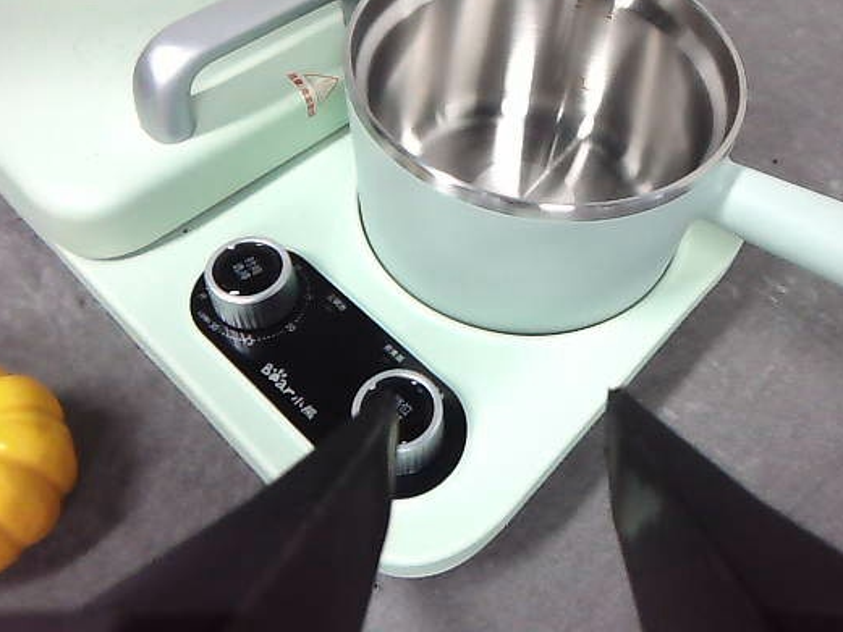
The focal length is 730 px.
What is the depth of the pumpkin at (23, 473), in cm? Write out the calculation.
Actual span ≈ 6.4 cm
Edge pixels: (23, 375), (23, 548)
Span in the image = 548 - 375 = 173 px
Distance = focal length * actual span / span in the image = 730 * 6.4 / 173 = 27.0 cm
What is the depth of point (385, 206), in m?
0.281
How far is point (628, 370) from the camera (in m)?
0.303
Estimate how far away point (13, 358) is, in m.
0.336
